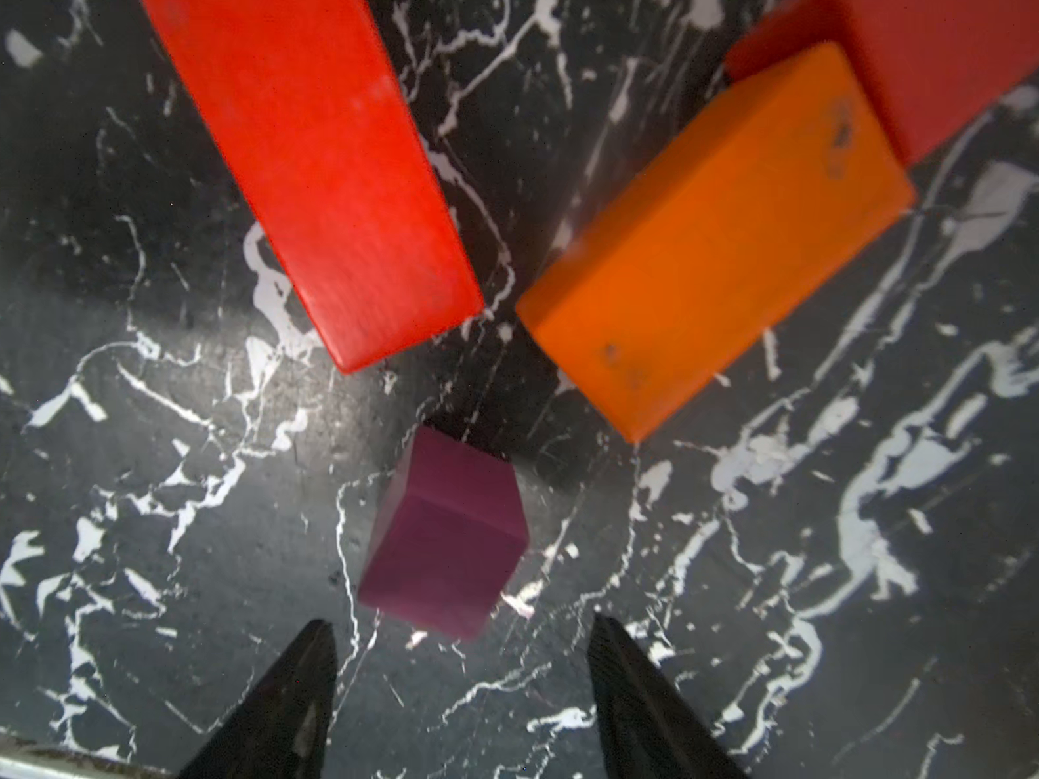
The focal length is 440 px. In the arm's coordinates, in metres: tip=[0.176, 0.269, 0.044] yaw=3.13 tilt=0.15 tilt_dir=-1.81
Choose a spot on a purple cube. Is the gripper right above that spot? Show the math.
Purple cube: at (446, 537)
Going straight down, the gripper lands at: (490, 629)
Error right in the image ≈ -0.010 m
Error up in the image ≈ 0.023 m
Image right, in the arm's axes = (cos(yaw), sin(yaw)) = (cos(3.13), sin(3.13)) = (-1.000, 0.012)
Image up, in the arm's axes = (-sin(yaw), cos(yaw)) = (-0.012, -1.000)
Move = error right · image right + error up · image up = -0.010 · (-1.000, 0.012) + 0.023 · (-0.012, -1.000) = (0.010, -0.023) m
Target = tip + move = (0.176, 0.269) + (0.010, -0.023) = (0.186, 0.246) m
Distance to move = √(0.010² + (-0.023)²) = 0.025 m
Lined up (within 0.02 m)? 0.025 ≥ 0.02, so no
